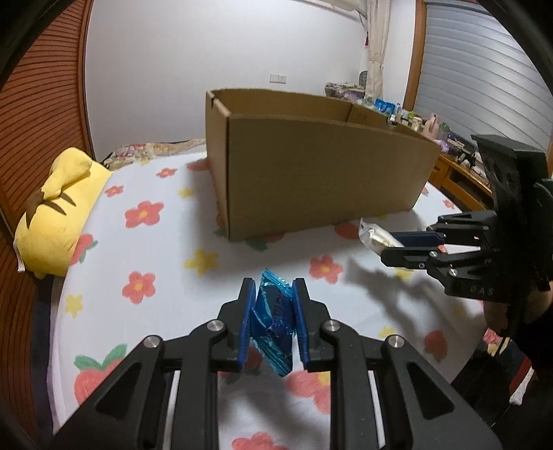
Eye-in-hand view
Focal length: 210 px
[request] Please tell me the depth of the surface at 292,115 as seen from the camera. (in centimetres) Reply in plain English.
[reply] About 35.9 centimetres from the camera.
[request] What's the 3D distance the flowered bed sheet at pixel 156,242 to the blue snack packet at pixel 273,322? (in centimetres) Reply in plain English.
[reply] About 15.8 centimetres, straight-line.
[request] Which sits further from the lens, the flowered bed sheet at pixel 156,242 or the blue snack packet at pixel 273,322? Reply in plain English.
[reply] It would be the flowered bed sheet.
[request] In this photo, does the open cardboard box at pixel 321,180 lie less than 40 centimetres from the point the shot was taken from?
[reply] yes
